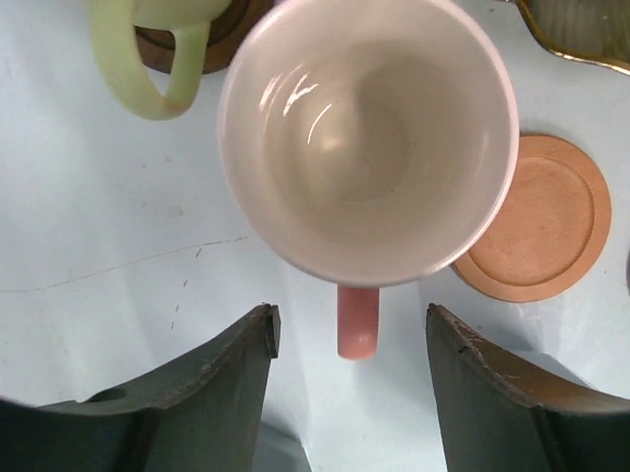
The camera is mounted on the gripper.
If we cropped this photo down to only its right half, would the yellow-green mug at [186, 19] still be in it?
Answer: No
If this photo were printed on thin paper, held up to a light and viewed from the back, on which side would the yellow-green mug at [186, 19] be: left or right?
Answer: Right
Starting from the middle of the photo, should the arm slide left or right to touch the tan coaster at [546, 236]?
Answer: Right
